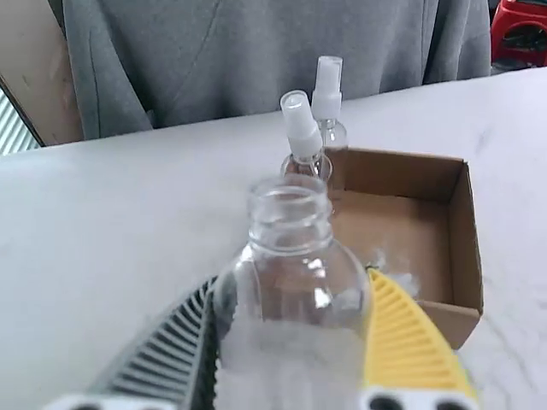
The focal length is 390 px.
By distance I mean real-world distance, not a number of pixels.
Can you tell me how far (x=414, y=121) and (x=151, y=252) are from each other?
348 mm

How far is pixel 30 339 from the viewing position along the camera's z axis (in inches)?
12.95

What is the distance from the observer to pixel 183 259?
0.373 meters

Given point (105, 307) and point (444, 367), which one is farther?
point (105, 307)

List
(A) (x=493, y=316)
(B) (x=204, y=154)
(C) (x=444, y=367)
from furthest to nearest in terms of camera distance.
(B) (x=204, y=154)
(A) (x=493, y=316)
(C) (x=444, y=367)

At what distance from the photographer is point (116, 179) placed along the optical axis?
43.9 centimetres

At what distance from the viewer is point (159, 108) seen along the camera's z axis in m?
0.529

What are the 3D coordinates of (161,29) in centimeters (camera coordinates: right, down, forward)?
(-12.1, -20.0, 45.3)

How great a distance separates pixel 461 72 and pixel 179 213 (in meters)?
0.439

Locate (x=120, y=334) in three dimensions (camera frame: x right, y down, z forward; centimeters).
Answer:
(-12.2, 11.1, 32.8)

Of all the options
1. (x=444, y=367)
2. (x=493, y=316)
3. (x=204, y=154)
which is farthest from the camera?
(x=204, y=154)

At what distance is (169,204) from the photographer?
0.416 meters

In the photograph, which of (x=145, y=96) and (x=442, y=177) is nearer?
(x=442, y=177)

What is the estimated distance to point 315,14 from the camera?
45.5 centimetres

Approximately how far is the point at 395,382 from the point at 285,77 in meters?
0.453

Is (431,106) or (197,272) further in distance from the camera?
(431,106)

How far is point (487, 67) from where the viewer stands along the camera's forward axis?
54.5 cm

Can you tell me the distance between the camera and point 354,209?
0.395m

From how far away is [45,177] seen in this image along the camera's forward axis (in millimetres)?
446

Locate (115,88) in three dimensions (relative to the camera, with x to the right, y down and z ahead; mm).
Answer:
(-190, -144, 494)

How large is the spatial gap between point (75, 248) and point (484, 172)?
0.437 m

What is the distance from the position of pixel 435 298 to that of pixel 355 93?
31.3 centimetres
